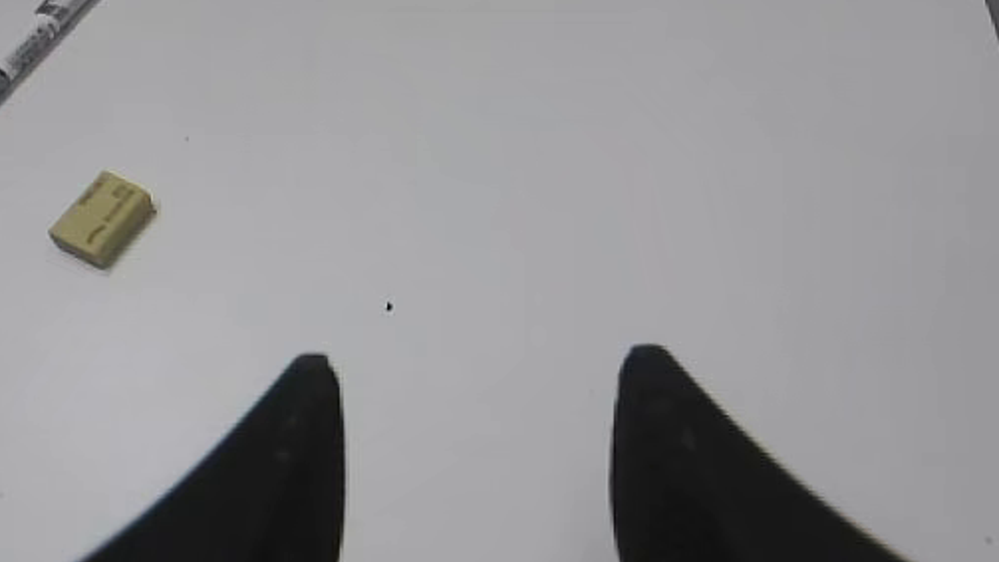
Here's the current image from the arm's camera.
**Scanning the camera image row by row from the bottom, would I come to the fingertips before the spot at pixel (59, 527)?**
No.

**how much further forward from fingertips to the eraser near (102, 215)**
About 22.7 cm, forward only.

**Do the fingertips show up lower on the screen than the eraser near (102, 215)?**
Yes.

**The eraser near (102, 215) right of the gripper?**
No.

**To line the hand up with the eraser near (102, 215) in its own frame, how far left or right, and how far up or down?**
Go 13.4 cm to the left and 6.9 cm down.

